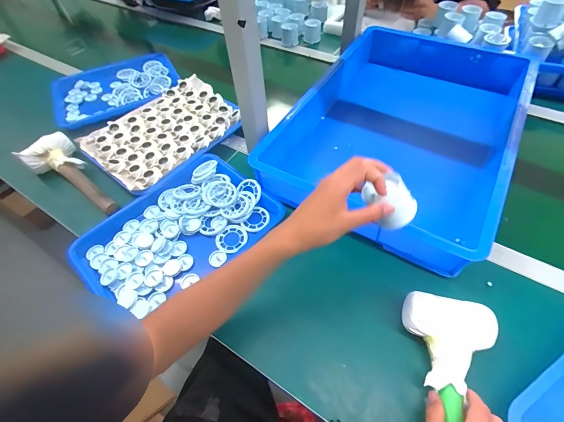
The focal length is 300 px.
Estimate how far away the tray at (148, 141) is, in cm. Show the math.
Endpoints: (102, 169), (222, 97)
Actual size ≈ 33.2 cm
Apparent size = √((222 - 102)² + (169 - 97)²) = 140 px
Distance from the camera = focal length · actual size / apparent size = 300 · 33.2 / 140 = 71.1 cm
